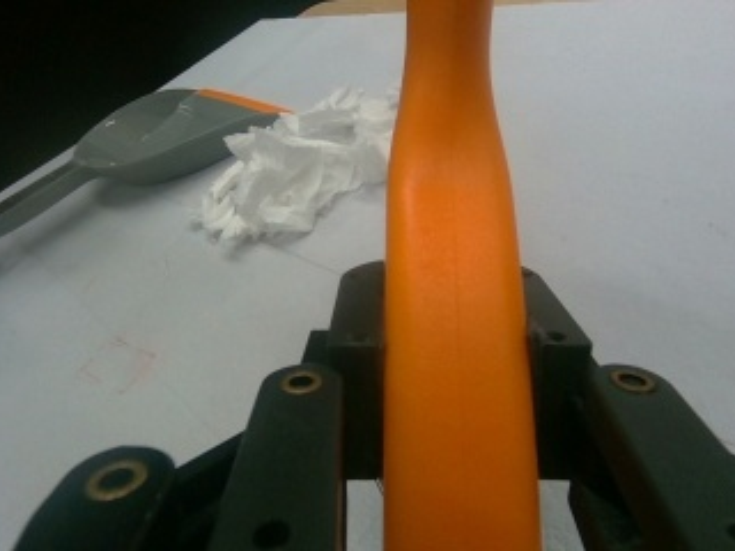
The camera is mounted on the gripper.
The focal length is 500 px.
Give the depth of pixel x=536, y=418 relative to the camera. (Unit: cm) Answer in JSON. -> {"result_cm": 7.6}
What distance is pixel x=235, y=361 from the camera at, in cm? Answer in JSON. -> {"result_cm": 23.6}
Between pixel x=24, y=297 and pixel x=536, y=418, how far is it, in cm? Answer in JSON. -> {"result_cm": 37.8}
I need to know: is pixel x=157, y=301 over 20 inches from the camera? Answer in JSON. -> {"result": false}
